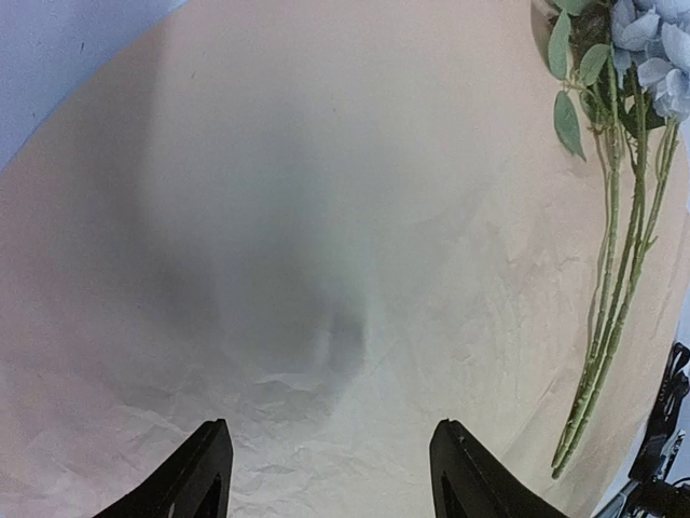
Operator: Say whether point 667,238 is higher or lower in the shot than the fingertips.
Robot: higher
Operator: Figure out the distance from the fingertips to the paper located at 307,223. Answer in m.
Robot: 0.067
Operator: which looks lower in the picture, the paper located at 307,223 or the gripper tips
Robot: the gripper tips
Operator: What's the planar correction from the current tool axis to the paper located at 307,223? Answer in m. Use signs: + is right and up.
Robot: (-0.010, 0.044)
